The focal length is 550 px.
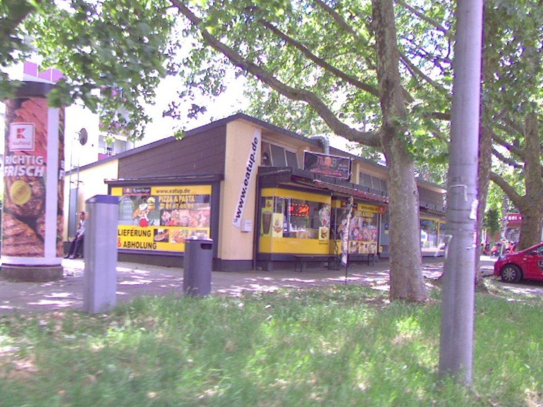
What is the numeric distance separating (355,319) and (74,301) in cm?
441

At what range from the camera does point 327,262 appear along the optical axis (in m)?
20.2

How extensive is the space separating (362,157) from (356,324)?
16847 millimetres

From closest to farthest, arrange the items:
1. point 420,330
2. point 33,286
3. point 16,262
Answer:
point 420,330
point 33,286
point 16,262

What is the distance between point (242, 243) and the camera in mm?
16017

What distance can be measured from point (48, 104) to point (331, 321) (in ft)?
13.8

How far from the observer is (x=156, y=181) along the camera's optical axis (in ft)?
54.3

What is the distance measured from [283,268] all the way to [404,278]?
709 centimetres

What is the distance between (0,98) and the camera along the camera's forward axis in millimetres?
4539

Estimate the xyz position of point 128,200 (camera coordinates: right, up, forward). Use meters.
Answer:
(-4.65, 0.12, 17.45)

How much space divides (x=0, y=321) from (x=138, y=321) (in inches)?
65.9

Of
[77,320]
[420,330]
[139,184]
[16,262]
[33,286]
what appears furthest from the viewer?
[139,184]

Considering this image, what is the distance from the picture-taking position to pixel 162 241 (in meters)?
16.4

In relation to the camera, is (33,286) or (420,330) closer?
(420,330)

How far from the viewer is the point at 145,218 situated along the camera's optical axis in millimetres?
16744

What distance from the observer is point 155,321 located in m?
6.61

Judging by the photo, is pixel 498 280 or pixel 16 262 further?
pixel 498 280

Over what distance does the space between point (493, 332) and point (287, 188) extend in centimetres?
1022

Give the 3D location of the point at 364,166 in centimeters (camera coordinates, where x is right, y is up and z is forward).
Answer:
(385, 150, 2483)

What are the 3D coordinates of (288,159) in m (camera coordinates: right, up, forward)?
(0.52, 1.40, 18.92)

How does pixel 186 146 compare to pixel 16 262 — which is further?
pixel 186 146

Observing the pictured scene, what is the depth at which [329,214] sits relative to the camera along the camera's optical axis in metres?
19.1

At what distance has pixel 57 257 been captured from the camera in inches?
458
